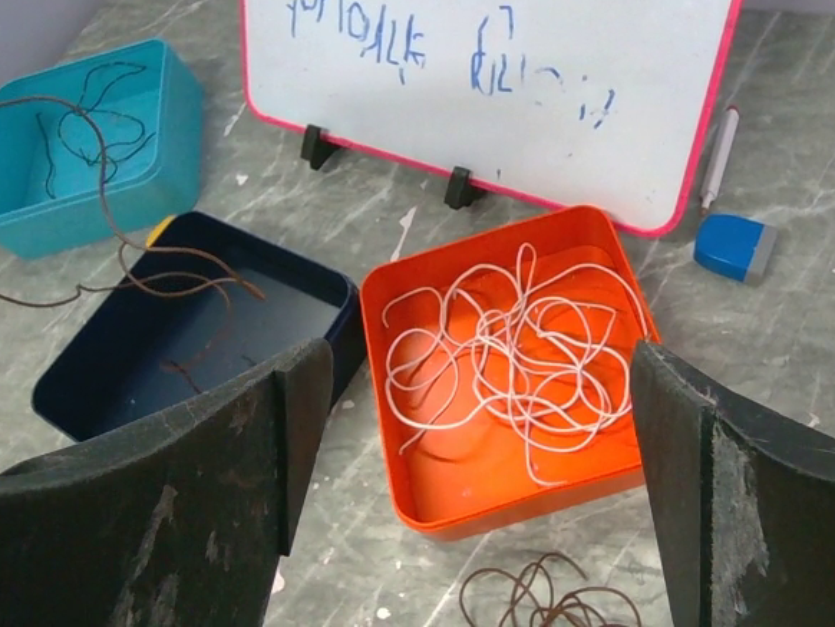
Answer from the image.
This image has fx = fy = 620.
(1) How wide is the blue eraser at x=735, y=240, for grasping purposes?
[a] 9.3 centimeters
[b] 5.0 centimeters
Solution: b
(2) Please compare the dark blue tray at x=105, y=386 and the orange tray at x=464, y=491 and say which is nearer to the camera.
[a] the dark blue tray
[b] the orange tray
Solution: b
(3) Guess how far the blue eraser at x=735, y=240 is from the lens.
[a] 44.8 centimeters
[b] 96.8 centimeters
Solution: a
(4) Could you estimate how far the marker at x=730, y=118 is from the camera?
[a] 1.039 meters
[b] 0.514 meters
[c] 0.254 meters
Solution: b
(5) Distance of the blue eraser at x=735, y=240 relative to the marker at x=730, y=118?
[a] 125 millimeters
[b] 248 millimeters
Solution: a
